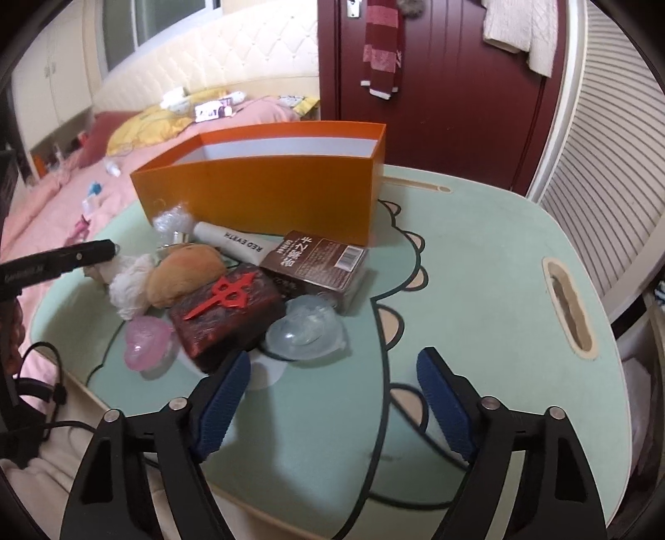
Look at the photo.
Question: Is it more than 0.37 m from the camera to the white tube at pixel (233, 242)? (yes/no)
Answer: No.

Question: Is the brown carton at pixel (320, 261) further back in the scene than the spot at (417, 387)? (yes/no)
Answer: Yes.

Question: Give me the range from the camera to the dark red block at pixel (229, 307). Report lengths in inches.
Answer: 5

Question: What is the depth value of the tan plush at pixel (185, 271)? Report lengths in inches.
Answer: 5

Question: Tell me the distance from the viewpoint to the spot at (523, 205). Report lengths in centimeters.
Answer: 25

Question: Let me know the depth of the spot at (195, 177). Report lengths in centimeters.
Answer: 17

